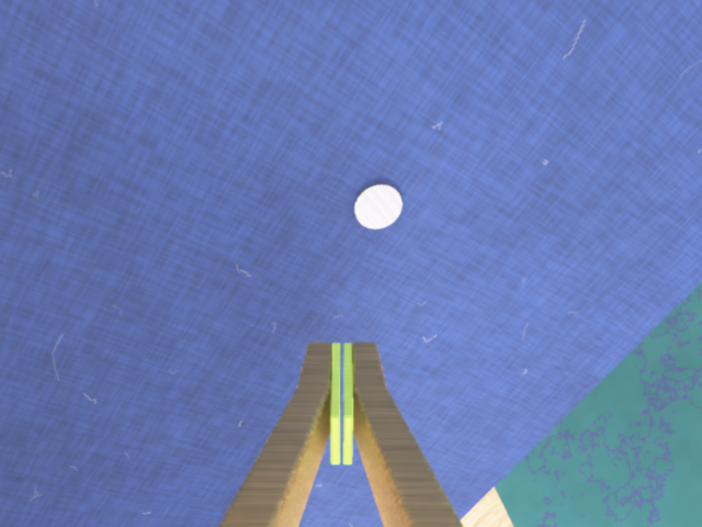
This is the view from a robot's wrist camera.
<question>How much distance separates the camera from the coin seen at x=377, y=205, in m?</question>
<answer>~0.240 meters</answer>
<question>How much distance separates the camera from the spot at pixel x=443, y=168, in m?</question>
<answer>~0.239 meters</answer>
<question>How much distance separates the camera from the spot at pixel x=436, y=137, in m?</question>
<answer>~0.231 meters</answer>
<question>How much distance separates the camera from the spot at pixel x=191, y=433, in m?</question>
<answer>~0.287 meters</answer>
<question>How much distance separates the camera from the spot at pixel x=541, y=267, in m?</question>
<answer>~0.278 meters</answer>
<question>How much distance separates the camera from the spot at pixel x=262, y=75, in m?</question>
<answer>~0.205 meters</answer>
